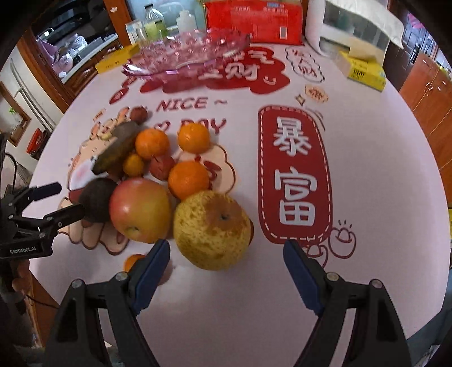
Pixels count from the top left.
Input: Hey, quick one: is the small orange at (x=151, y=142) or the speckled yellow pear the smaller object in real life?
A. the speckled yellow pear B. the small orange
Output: B
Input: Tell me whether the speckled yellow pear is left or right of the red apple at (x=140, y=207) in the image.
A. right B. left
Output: A
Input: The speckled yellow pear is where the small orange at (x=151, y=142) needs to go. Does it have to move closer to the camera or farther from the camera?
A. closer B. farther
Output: A
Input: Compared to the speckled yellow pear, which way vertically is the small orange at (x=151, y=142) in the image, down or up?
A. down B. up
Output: B
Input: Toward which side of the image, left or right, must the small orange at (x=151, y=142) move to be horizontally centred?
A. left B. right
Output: B
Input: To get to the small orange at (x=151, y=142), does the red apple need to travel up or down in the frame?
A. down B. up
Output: B
